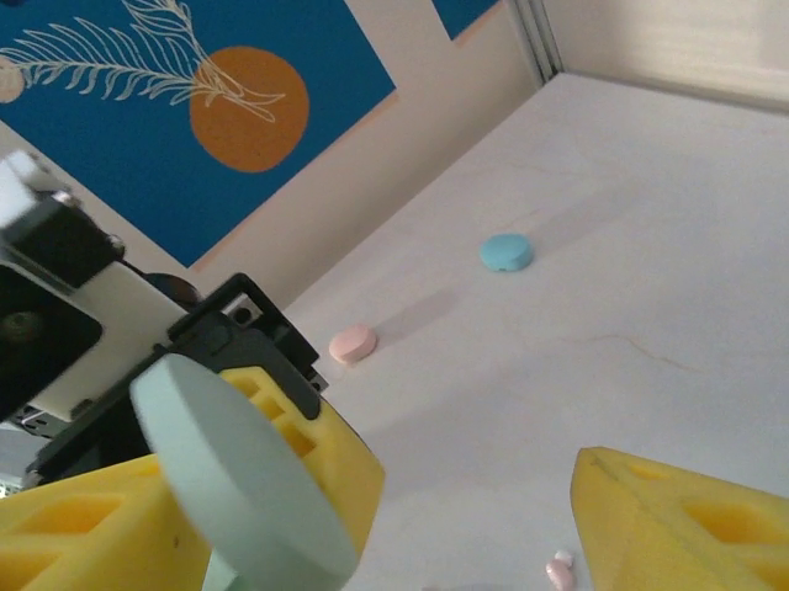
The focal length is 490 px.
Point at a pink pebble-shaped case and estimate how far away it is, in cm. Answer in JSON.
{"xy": [354, 344], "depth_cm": 59.3}
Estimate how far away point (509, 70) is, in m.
0.785
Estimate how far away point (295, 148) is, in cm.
70.2
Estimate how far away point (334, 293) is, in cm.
71.6
